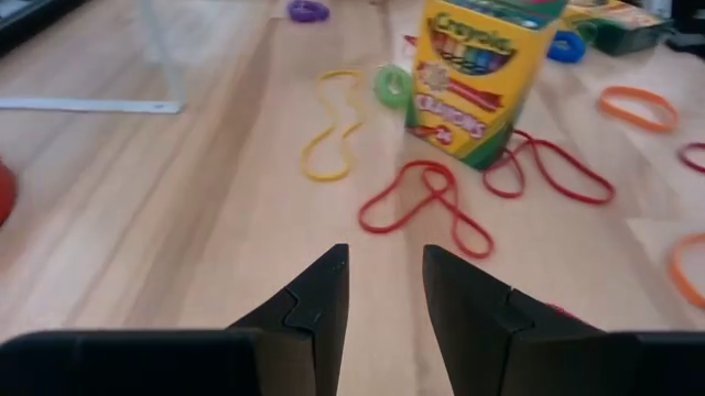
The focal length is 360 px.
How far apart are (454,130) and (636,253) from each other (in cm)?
12.9

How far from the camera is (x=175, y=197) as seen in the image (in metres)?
0.227

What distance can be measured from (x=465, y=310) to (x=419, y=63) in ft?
0.648

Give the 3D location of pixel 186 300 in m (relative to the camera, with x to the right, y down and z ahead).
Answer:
(-0.085, 0.050, 0.179)

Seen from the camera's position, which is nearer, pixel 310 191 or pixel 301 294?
pixel 301 294

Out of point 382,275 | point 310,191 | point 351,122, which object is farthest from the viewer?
point 351,122

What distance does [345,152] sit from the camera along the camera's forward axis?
26.1 centimetres

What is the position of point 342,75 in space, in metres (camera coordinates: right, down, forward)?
(-0.013, -0.120, 0.339)

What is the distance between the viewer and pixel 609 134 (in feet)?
0.919

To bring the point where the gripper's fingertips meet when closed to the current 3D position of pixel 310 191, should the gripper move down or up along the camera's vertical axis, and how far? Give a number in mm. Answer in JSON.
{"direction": "up", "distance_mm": 25}

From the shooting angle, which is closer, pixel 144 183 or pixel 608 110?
pixel 144 183

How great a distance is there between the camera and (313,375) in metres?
0.061

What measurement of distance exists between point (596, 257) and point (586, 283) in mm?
21

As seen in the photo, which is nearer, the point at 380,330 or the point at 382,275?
the point at 380,330

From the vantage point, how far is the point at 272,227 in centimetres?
21.2

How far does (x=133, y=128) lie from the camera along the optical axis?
278mm

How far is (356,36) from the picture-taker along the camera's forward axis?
0.399m

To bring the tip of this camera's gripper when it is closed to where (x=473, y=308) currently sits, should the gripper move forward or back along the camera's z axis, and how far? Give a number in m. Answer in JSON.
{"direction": "back", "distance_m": 0.039}

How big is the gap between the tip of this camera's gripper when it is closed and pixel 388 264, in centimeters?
8.7

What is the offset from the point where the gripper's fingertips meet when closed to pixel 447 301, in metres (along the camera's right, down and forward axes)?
(0.012, 0.005, -0.025)

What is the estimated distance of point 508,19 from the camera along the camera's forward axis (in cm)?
19.0

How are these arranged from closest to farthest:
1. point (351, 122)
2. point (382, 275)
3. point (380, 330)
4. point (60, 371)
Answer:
point (60, 371) → point (380, 330) → point (382, 275) → point (351, 122)

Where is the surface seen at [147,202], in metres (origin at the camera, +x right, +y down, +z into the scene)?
(-0.132, 0.001, 0.224)

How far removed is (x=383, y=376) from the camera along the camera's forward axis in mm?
155

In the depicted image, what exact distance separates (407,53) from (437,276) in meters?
0.333

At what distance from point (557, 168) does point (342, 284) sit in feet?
0.729

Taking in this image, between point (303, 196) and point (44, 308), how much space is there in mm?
144
